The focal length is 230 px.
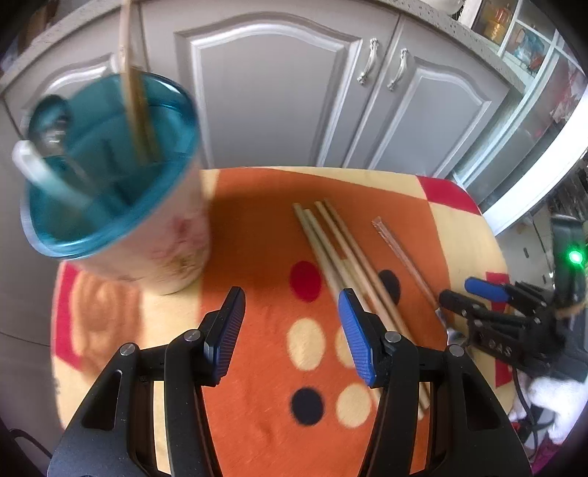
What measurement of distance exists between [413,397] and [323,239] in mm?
168

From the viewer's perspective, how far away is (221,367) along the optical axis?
2.80 inches

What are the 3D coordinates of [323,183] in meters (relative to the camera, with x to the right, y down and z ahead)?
(0.036, -0.062, 0.243)

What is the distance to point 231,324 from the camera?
91 mm

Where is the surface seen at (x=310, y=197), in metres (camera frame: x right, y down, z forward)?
(0.020, -0.044, 0.231)

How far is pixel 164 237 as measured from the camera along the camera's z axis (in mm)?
98

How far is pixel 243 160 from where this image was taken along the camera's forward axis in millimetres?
527

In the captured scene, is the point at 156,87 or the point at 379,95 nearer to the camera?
the point at 156,87

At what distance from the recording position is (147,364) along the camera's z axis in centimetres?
6.3

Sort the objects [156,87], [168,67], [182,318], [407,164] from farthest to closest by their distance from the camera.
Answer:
[407,164] → [168,67] → [182,318] → [156,87]

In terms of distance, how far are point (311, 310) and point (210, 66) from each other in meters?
0.412

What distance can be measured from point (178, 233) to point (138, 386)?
7.9 cm

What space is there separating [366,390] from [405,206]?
206 millimetres

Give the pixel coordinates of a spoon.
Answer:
(51, 124)

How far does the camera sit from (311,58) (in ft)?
1.013

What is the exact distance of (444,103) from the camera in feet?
1.282

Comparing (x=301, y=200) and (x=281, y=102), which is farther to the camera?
(x=281, y=102)

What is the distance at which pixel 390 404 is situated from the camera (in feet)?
0.146
